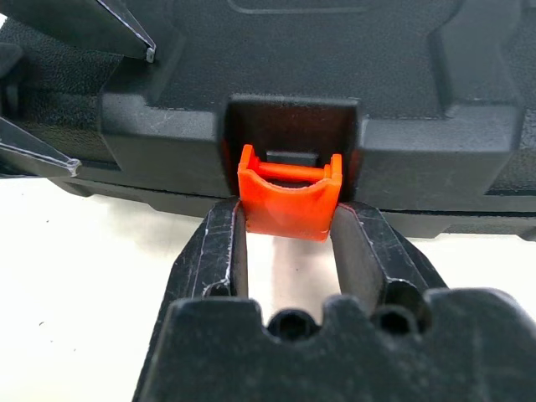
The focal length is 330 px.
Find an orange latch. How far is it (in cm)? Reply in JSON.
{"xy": [278, 209], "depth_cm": 10.5}
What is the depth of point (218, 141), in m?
0.091
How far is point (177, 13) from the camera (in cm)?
11.4
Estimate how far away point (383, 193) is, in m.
0.096
